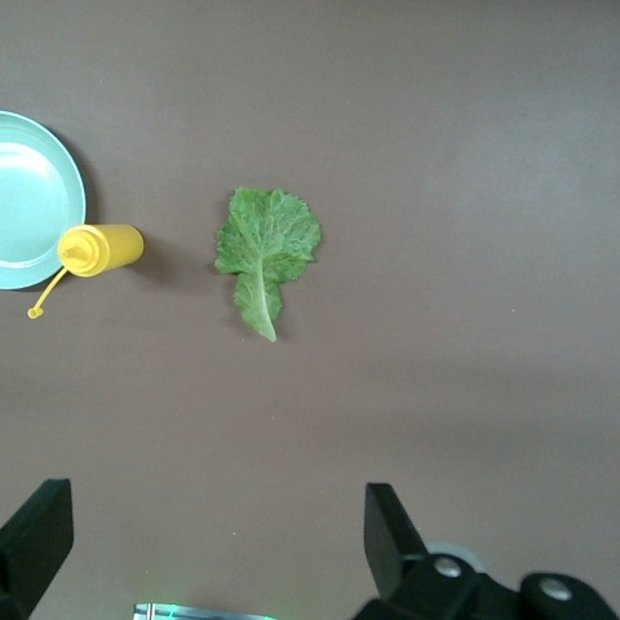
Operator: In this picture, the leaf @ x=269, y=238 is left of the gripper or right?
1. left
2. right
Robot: 2.
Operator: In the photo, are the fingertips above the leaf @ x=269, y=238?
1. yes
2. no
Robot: 2.
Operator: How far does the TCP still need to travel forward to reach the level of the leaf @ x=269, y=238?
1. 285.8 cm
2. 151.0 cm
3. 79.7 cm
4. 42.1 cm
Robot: 4.
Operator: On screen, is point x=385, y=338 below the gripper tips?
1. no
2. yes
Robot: 1.
